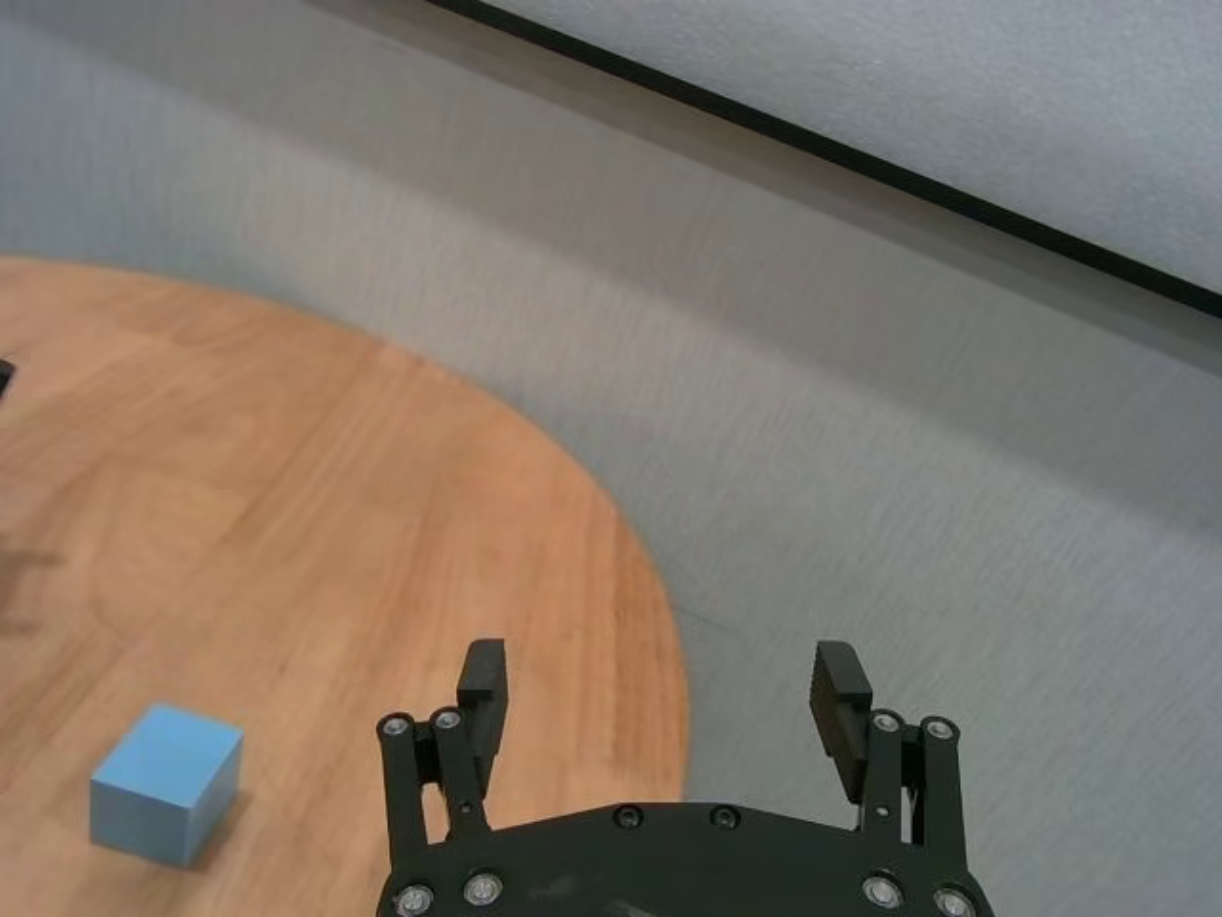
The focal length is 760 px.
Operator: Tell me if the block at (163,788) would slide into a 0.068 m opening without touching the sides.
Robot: yes
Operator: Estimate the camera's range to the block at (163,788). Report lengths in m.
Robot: It's 0.210 m away.
